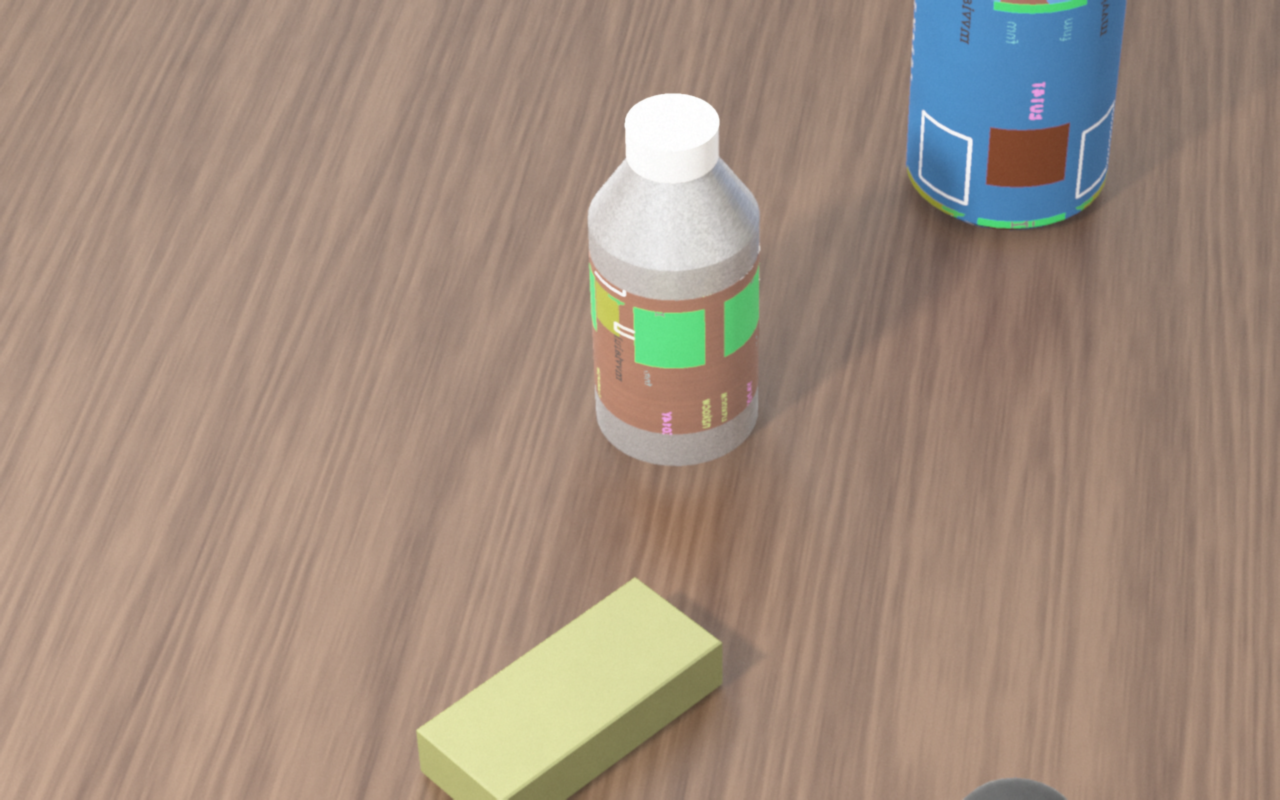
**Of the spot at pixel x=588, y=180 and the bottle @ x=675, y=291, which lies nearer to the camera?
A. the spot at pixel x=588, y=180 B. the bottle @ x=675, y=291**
B

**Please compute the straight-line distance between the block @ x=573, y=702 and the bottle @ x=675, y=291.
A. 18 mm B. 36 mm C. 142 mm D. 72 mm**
C

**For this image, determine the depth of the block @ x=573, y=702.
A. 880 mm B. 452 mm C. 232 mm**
A

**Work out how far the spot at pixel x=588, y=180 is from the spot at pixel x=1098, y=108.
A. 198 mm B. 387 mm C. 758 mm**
A

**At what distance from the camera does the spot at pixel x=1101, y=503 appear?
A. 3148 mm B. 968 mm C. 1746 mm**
B

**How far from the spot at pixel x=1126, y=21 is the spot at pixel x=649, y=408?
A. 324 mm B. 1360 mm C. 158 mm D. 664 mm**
A

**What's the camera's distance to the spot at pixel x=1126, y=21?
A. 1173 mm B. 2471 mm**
A

